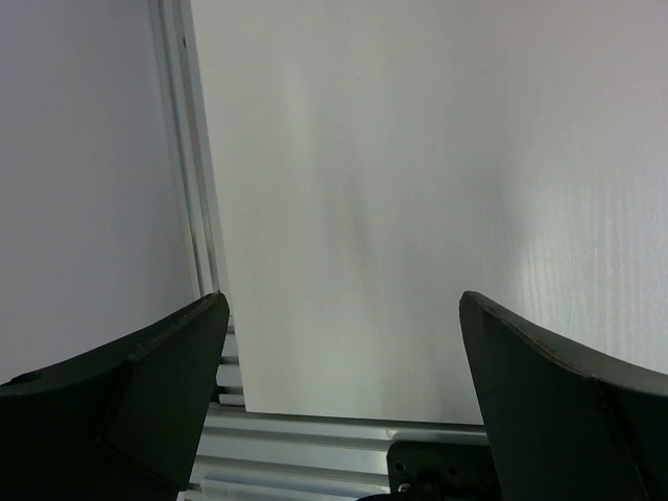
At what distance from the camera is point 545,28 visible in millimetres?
252

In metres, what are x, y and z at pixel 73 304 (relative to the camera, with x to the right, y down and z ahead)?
(-0.201, 0.040, 0.305)

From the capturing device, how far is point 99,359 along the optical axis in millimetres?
86

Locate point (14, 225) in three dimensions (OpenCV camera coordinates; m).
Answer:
(-0.219, -0.017, 0.271)

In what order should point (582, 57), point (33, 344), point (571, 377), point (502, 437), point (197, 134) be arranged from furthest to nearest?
point (197, 134), point (33, 344), point (582, 57), point (502, 437), point (571, 377)

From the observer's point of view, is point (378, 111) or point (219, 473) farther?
point (219, 473)

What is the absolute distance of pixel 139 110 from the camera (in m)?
0.370

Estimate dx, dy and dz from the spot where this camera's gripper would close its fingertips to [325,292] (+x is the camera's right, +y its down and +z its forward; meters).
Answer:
(-0.012, 0.014, 0.174)

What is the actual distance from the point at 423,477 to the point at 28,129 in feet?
1.259

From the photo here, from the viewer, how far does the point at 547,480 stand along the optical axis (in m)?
0.086

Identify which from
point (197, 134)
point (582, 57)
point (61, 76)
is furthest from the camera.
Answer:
point (197, 134)

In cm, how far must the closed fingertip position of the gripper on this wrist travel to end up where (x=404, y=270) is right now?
15.8

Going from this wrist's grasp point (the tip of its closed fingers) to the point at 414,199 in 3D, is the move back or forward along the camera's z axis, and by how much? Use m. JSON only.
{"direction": "forward", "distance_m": 0.142}

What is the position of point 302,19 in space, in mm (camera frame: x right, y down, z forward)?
(-28, -174, 303)

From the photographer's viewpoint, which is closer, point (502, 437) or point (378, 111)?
point (502, 437)

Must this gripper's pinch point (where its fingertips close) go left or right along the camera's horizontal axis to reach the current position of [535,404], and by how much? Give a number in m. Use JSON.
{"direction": "right", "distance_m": 0.043}

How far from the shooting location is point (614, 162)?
249 mm

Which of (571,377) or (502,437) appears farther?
(502,437)

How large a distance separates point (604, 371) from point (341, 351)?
0.260 m

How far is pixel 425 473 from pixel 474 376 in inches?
8.57

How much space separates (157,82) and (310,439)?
0.354 metres

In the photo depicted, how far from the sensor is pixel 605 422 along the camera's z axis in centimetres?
6.6

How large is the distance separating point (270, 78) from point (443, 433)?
0.303m

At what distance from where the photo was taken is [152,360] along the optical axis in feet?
0.305

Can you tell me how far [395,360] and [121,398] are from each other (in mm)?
252

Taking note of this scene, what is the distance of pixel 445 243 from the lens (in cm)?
28.8

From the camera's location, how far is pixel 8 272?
26.6cm
